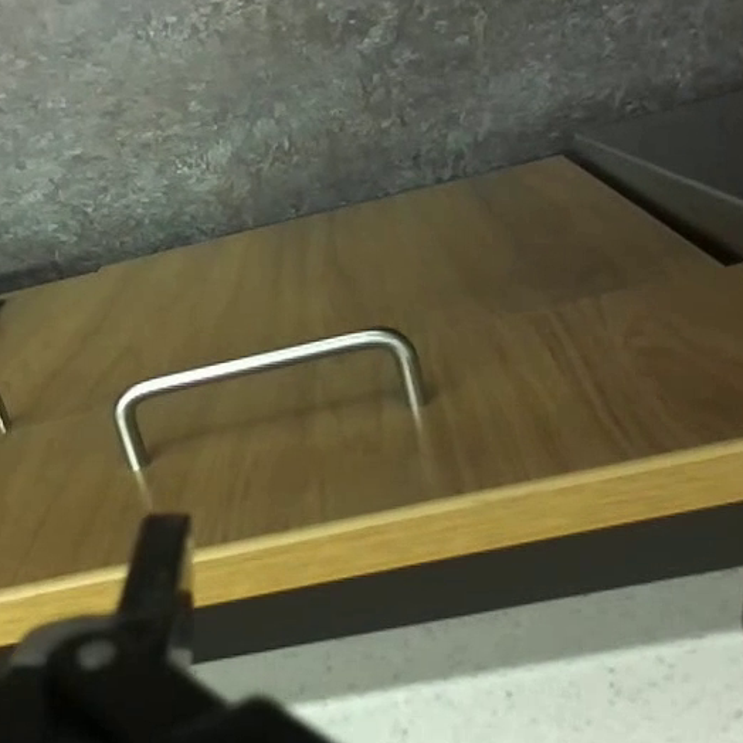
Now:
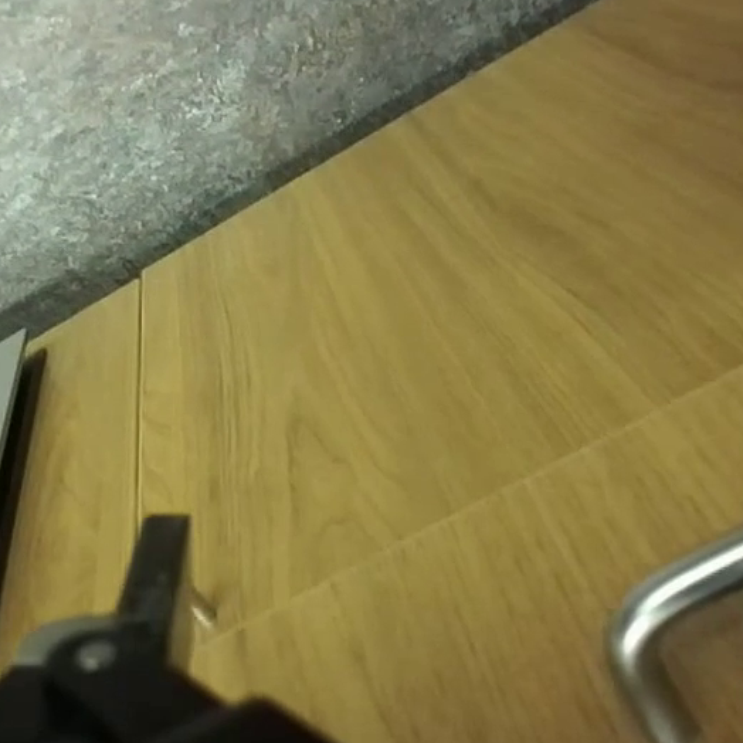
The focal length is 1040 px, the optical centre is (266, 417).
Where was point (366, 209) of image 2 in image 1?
[265, 258]
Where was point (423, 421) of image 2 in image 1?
[203, 359]
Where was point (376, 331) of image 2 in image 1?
[215, 317]
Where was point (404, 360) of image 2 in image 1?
[218, 332]
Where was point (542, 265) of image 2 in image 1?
[333, 297]
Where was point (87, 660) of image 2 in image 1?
on the gripper
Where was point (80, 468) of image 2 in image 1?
out of view
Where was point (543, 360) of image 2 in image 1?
[292, 339]
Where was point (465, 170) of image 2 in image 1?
[337, 246]
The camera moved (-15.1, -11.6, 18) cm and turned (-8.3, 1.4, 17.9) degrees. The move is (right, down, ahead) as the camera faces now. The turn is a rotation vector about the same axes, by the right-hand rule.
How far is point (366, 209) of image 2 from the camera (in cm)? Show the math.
Match in image 1: (265, 258)
Lens distortion: small
With the camera's turn undone = (265, 258) rotated by (8.3, -1.4, -17.9) degrees = (165, 114)
Parallax in x = 165 − 366 = -201 px
Pixels from centre = 165 − 266 = -101 px
Depth = (focal length × move right − pixels from centre × move ahead) / parallax = (1040 × (-15.1) − (-101) × 18) / (-201) = (-15704 − (-1818)) / (-201) = -13886 / (-201) = 69.1 cm
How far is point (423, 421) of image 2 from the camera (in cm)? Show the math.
Match in image 1: (203, 359)
Lens distortion: small
With the camera's turn undone = (203, 359) rotated by (8.3, -1.4, -17.9) degrees = (138, 235)
Parallax in x = 138 − 423 = -285 px
Pixels from centre = 138 − 266 = -128 px
Depth = (focal length × move right − pixels from centre × move ahead) / parallax = (1040 × (-15.1) − (-128) × 18) / (-285) = (-15704 − (-2304)) / (-285) = -13400 / (-285) = 47.0 cm
